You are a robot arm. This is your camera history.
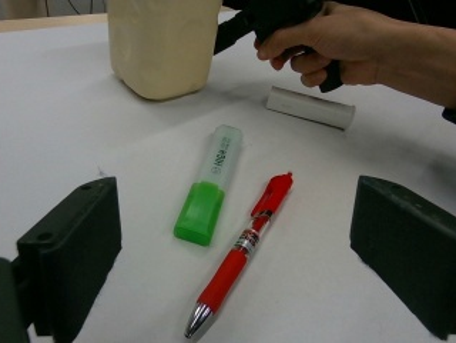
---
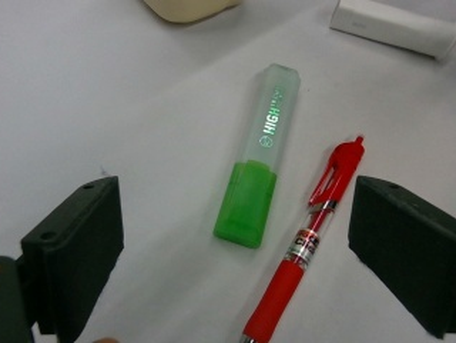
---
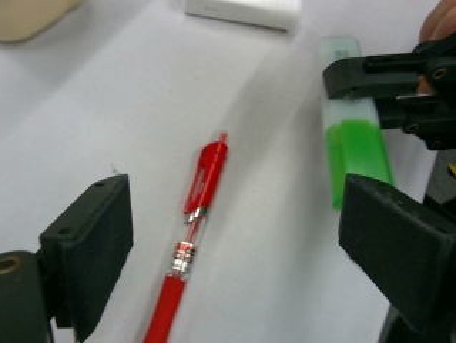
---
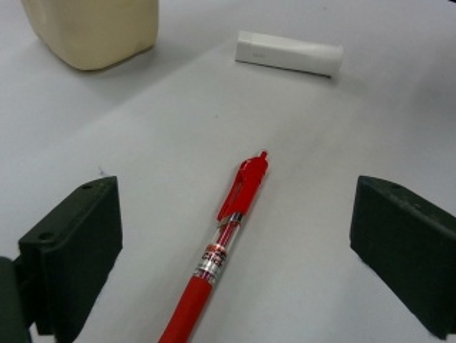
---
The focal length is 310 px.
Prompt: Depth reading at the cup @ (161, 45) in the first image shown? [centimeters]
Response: ~26 centimeters

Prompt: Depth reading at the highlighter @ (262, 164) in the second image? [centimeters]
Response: ~17 centimeters

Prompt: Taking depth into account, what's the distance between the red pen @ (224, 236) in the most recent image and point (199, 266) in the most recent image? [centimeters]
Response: ~2 centimeters

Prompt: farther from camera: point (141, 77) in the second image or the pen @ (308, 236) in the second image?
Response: point (141, 77) in the second image

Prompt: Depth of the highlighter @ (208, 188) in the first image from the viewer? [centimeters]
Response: ~21 centimeters

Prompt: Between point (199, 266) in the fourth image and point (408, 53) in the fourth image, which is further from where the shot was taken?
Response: point (408, 53) in the fourth image

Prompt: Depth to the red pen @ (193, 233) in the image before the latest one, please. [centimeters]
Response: ~17 centimeters

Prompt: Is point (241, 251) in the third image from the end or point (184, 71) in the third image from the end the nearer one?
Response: point (241, 251) in the third image from the end

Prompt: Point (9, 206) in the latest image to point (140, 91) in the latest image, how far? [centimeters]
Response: ~12 centimeters

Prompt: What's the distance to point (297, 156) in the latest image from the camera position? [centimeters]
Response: ~22 centimeters

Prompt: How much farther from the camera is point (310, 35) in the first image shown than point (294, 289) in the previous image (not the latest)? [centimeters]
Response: 8 centimeters

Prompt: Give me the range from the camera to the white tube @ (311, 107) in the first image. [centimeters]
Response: ~33 centimeters

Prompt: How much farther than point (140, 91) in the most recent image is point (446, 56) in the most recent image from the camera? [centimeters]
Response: ~10 centimeters

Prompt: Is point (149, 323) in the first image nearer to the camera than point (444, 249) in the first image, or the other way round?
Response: point (444, 249) in the first image

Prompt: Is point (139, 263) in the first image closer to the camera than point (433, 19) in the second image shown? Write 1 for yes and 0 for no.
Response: 1

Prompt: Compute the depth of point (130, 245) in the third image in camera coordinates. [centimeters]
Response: ~10 centimeters

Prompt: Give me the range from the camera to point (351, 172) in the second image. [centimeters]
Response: ~18 centimeters

